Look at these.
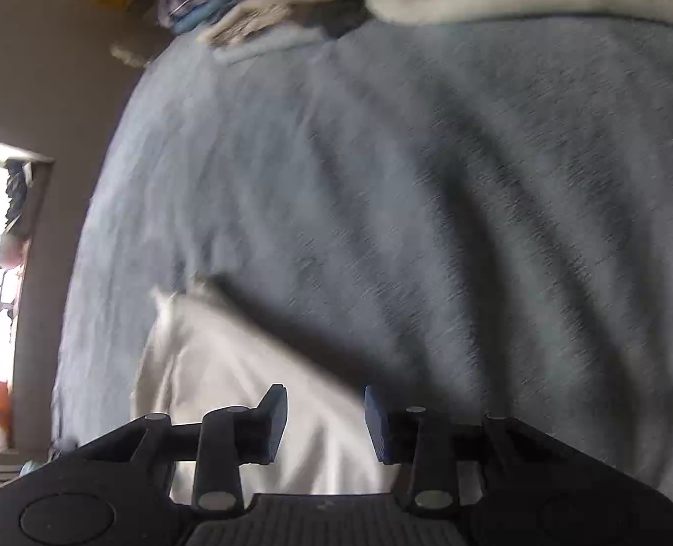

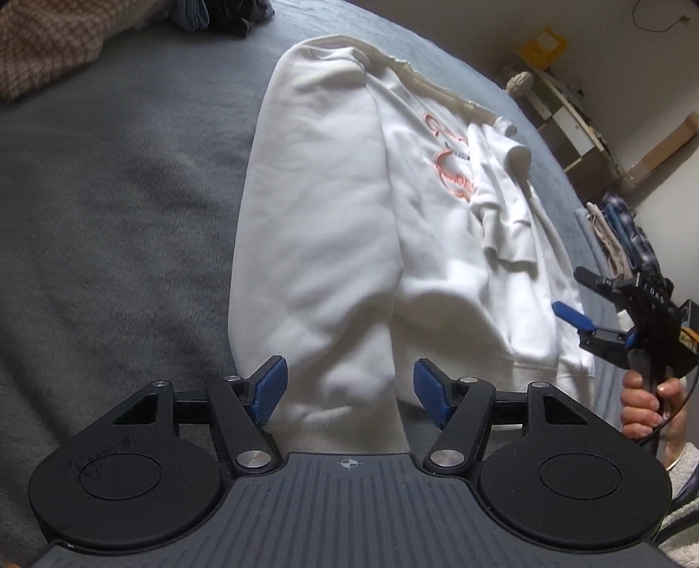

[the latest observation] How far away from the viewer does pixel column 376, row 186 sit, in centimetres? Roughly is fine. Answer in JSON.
{"estimate_cm": 24}
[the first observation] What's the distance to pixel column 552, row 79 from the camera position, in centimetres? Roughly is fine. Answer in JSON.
{"estimate_cm": 16}
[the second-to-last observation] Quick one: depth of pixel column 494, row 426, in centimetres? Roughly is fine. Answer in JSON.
{"estimate_cm": 8}
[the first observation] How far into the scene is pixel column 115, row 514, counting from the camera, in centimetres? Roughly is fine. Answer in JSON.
{"estimate_cm": 4}
